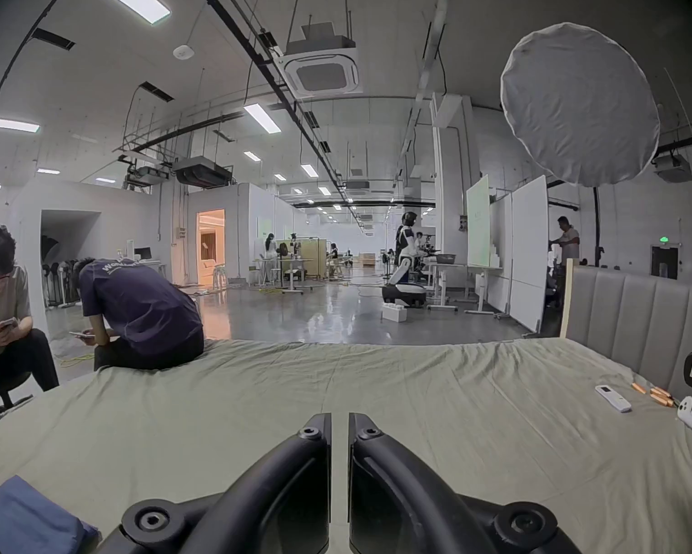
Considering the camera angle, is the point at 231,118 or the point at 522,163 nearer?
the point at 231,118

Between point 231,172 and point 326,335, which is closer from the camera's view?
point 326,335

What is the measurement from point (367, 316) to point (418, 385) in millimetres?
2881

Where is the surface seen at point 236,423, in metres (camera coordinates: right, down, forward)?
(-0.240, 0.315, 0.470)

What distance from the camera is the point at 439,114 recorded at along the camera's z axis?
13.009 ft

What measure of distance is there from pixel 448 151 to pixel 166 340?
21.940ft

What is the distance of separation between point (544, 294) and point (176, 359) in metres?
3.09

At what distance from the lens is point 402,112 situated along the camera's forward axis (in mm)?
5990

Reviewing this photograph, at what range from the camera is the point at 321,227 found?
763.8 centimetres

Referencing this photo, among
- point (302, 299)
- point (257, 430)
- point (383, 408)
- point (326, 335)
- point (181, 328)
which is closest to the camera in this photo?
point (257, 430)

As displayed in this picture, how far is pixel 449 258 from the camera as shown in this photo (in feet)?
13.07

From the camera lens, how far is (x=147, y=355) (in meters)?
0.69

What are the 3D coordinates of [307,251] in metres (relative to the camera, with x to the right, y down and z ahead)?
(-1.061, -0.718, 7.085)

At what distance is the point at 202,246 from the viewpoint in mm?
6972

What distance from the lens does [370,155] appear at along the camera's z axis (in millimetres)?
7709

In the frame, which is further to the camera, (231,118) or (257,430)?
(231,118)

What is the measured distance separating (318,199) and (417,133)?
3.61 metres

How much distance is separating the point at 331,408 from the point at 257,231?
7210 mm

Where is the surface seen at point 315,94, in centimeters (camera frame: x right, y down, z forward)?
(-43.0, -270.1, 322.6)

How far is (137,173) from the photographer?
5162 millimetres

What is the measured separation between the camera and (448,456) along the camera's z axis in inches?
14.64

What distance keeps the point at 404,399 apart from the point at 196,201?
8.26 metres

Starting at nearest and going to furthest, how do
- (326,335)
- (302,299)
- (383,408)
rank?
(383,408) < (326,335) < (302,299)
